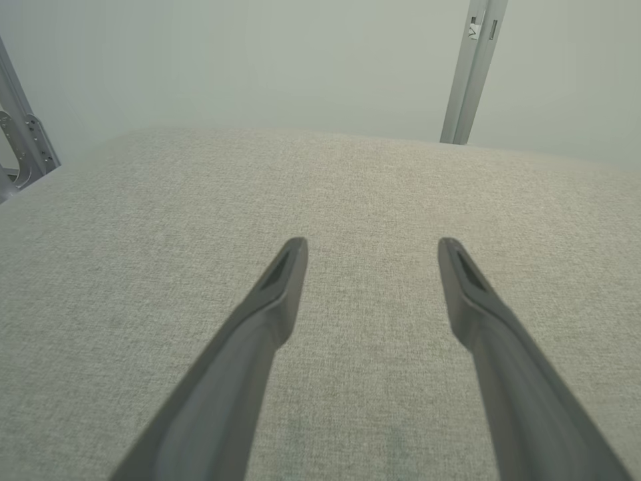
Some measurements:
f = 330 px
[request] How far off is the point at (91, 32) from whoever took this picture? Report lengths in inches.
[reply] 27.5 in
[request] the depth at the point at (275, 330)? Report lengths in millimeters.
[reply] 82 mm
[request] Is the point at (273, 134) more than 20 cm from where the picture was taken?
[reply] yes
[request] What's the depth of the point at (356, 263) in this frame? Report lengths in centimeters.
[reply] 23.3 cm
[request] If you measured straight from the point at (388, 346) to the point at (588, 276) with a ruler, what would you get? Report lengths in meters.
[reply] 0.166 m
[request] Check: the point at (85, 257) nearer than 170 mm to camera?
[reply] no
